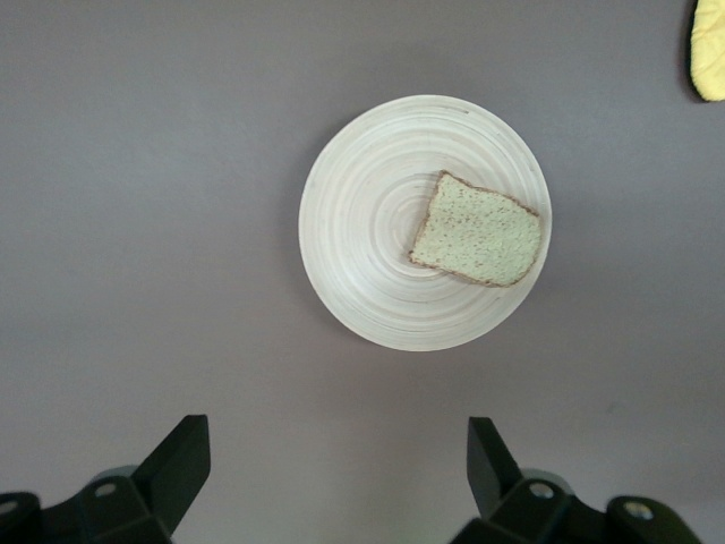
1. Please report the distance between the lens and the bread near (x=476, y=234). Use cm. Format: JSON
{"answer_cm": 52.9}
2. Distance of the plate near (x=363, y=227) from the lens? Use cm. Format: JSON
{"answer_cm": 54.4}
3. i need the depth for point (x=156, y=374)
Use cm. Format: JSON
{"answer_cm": 57.4}
